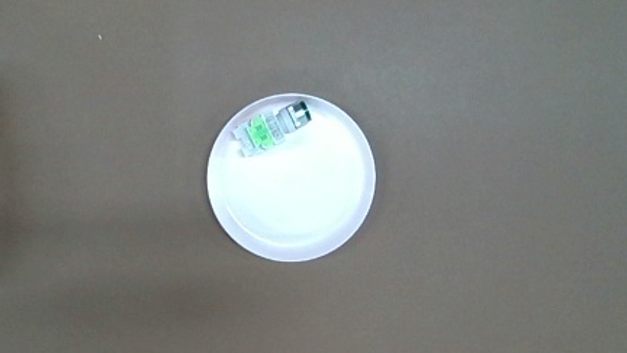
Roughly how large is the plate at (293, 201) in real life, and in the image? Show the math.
Physical size ≈ 18.6 cm
Opposite edges: (206, 177), (375, 177)
Size in pixels = 375 − 206 = 169 px
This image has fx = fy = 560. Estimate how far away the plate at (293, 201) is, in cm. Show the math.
Depth = focal length × physical size / size in pixels = 560 × 18.6 / 169 = 61.6 cm
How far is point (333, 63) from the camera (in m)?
0.62
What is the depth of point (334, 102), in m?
0.62
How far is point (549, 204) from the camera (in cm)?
63.3
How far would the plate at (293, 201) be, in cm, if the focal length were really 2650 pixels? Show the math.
Depth = focal length × physical size / size in pixels = 2650 × 18.6 / 169 = 291.7 cm
